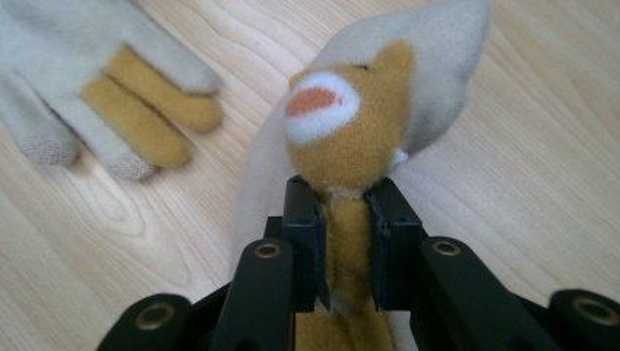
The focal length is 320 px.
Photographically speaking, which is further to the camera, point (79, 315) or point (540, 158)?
point (540, 158)

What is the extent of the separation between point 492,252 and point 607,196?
7.8 cm

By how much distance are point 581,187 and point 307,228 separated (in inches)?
7.50

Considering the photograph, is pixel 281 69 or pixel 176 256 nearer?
pixel 176 256

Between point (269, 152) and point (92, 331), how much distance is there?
0.403 ft

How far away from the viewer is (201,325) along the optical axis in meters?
0.06

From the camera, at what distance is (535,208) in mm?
178

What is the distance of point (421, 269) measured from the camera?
0.222 feet

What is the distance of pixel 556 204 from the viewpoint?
0.18m

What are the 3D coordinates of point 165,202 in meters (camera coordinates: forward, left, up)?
(0.169, 0.076, -0.015)

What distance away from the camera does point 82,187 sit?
16.9cm

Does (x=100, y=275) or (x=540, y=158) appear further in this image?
(x=540, y=158)

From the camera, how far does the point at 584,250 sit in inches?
6.89

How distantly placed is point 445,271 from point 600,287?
176mm

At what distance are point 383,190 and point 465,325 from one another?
1.80 inches

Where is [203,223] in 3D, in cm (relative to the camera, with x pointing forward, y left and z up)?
(16.7, 5.6, -2.5)

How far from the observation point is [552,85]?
195 mm

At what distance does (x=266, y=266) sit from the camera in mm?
64

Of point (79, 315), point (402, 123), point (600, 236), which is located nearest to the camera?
point (402, 123)

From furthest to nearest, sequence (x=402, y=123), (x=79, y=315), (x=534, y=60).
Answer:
(x=534, y=60) → (x=79, y=315) → (x=402, y=123)

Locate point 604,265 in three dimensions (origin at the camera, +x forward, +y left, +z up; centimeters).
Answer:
(17.4, -16.2, -5.0)

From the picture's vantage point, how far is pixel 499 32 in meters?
0.20

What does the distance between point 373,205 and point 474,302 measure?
35 millimetres
